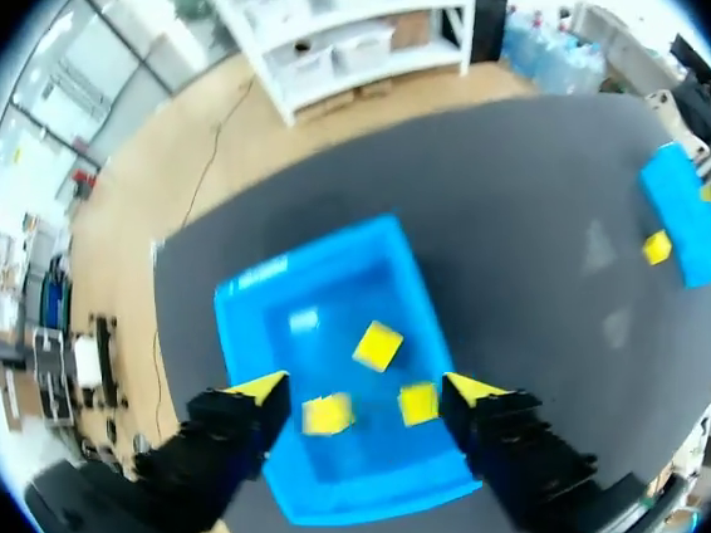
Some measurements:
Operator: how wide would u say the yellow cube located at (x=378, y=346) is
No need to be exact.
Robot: 3 cm
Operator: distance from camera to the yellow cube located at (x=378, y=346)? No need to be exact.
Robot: 23 cm
